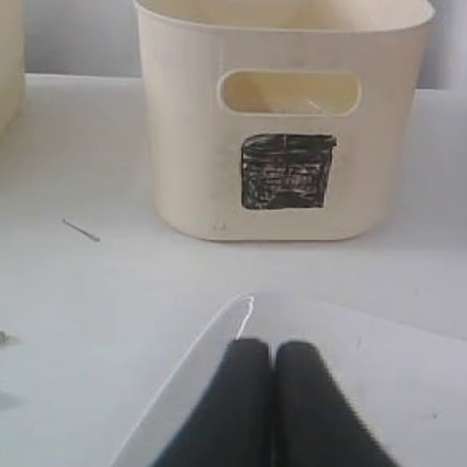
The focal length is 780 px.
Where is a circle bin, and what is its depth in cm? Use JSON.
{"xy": [280, 97], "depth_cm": 63.0}
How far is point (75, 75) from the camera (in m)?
0.715
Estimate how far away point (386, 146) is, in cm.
43.4
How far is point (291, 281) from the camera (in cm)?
43.5
